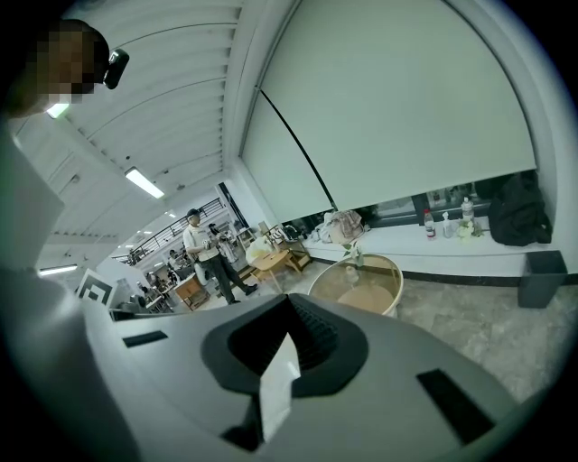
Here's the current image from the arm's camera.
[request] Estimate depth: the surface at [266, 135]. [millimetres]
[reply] 1779 mm
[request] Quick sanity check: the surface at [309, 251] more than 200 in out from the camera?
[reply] Nope
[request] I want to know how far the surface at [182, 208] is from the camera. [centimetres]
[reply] 427.3 cm
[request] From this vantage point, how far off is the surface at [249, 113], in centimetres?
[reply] 170.9 cm
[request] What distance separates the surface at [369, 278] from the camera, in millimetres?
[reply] 959 mm
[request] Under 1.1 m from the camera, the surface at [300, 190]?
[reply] Nope
